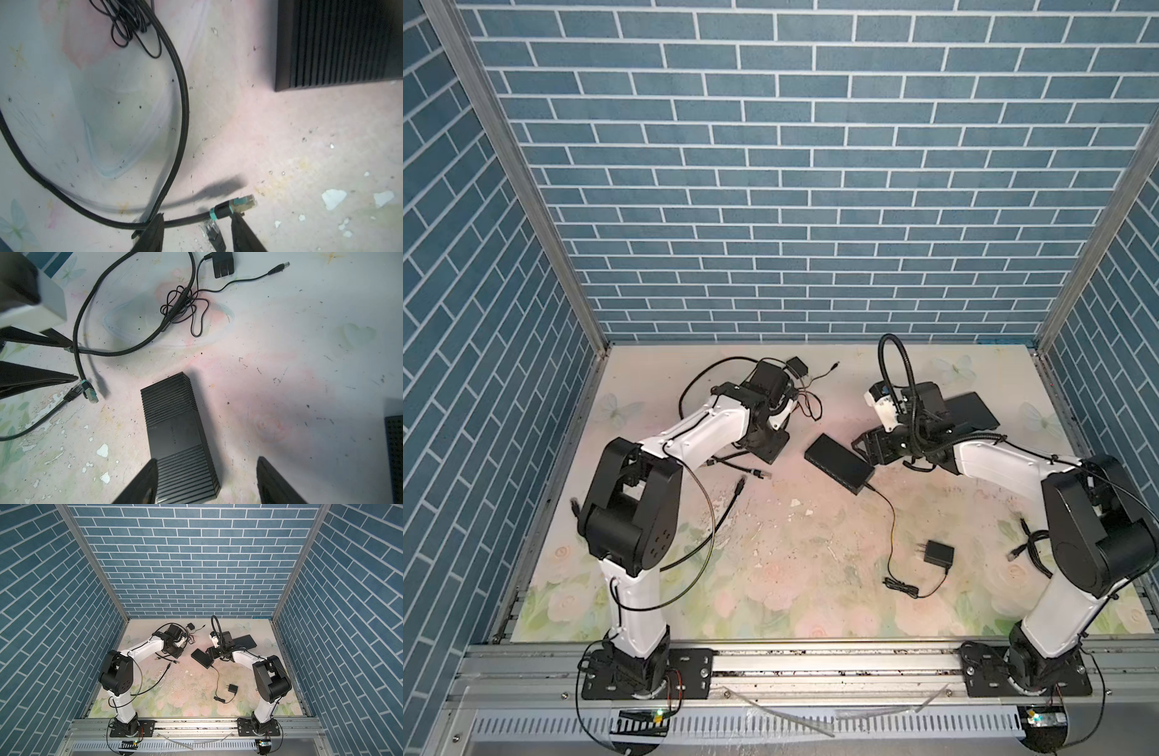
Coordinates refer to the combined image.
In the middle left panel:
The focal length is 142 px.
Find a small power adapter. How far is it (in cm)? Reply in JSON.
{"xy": [222, 265], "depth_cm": 24.2}
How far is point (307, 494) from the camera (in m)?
0.148
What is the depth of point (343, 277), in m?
0.209
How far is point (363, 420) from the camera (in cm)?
15.5
